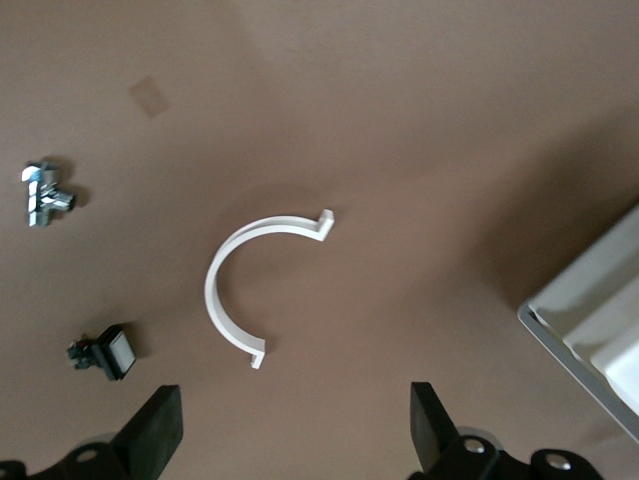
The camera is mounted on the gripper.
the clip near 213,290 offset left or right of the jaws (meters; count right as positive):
-0.105
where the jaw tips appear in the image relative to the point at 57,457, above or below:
above
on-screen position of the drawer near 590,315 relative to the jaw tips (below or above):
above
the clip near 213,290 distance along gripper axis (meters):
0.241
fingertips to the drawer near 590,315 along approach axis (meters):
0.230
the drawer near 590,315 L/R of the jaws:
right
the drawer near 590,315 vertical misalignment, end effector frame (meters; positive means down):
0.031
